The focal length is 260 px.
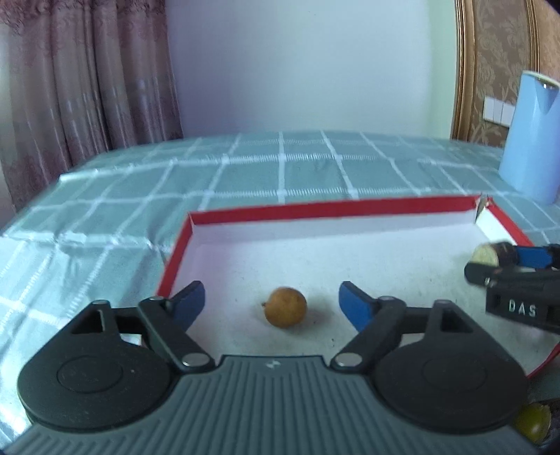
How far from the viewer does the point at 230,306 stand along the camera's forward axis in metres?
0.180

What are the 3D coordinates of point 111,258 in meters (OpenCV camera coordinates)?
(-0.162, 0.037, 0.226)

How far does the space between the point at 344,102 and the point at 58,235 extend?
3.355 feet

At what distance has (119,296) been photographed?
187 mm

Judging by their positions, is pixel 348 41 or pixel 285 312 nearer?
pixel 285 312

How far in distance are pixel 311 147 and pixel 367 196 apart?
0.609 ft

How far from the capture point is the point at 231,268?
0.696 feet

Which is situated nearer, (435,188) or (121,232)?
(121,232)

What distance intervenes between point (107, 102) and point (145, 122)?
0.272 meters

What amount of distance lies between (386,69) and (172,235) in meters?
0.987

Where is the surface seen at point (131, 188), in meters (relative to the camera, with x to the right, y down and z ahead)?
(-0.216, -0.051, 0.356)

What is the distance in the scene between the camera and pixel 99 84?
0.698 meters

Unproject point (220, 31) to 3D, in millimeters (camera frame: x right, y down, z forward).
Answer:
(-225, -818, 889)

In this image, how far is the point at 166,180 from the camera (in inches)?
14.45

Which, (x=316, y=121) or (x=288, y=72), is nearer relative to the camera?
(x=288, y=72)

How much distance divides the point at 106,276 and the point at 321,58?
1.021 metres

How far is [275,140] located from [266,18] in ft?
2.429

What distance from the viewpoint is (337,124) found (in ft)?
3.300

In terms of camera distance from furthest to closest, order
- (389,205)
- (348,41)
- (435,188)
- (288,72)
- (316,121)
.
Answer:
(316,121)
(288,72)
(348,41)
(435,188)
(389,205)

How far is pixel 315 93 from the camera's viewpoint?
959 mm

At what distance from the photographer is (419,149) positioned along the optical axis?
454 mm

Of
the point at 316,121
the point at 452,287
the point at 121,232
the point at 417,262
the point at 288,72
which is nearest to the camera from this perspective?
the point at 452,287

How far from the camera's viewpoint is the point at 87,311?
0.078 m
